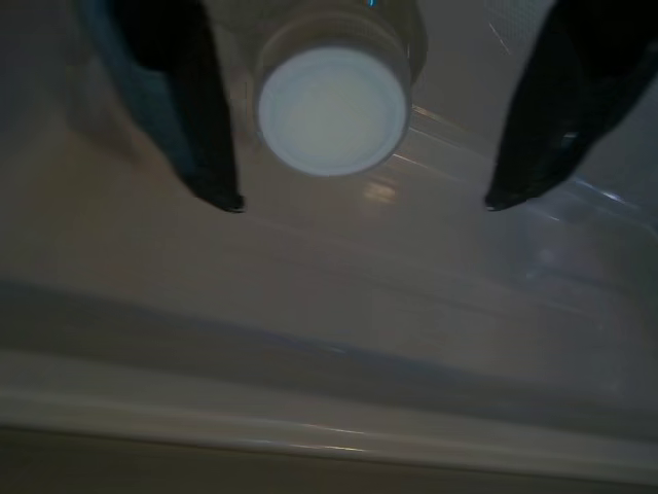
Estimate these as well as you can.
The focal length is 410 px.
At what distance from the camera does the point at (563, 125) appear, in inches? 2.9 inches
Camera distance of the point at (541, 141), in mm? 81 millimeters
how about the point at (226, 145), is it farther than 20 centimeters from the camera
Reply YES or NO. NO
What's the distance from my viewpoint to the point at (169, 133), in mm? 74 millimeters
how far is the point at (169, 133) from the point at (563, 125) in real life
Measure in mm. 73 millimeters
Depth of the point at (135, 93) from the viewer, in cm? 6.7 centimeters
